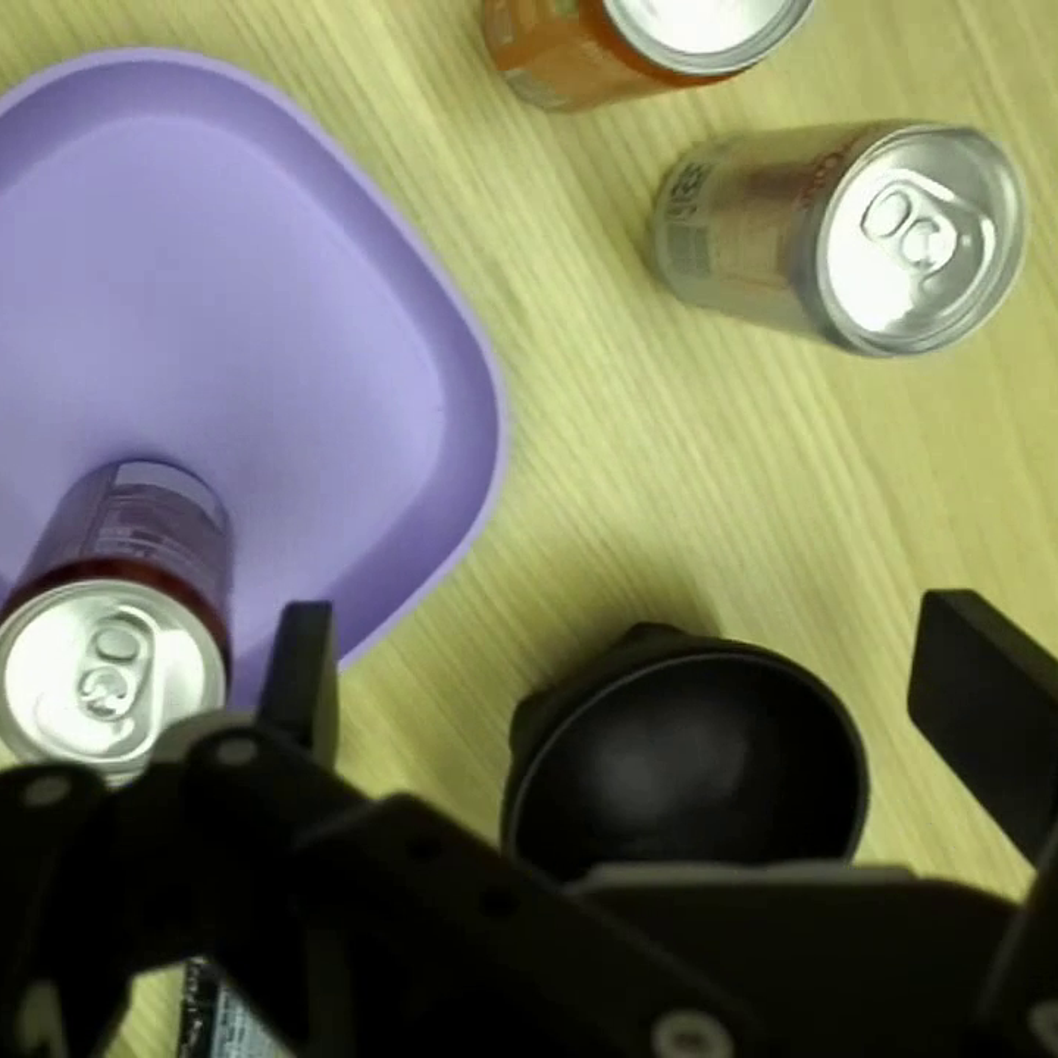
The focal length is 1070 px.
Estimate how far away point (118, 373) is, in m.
0.329
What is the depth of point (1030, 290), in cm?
37.5
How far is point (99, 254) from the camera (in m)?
0.318
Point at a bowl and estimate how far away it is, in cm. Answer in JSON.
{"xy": [701, 757], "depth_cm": 38.6}
